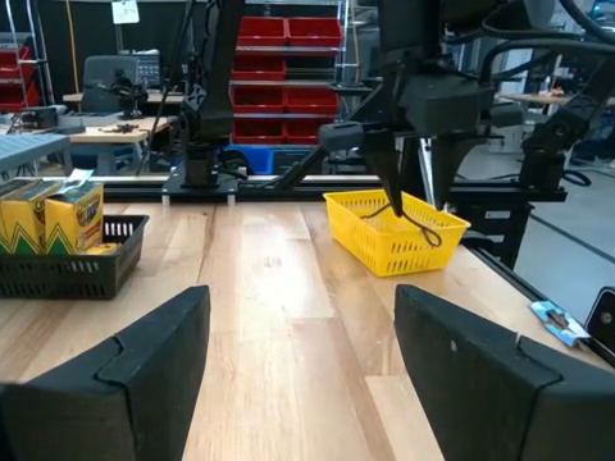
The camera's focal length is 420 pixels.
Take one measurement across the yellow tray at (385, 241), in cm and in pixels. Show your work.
True size ≈ 15.6 cm
Edges: (333, 236), (468, 227)
Apparent size = sqrt((468 - 333)^2 + (236 - 227)^2) = 135 px
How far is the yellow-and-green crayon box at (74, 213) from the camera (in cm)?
39.5
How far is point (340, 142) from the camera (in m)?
0.376
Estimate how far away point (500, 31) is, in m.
0.309
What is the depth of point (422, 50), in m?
0.355
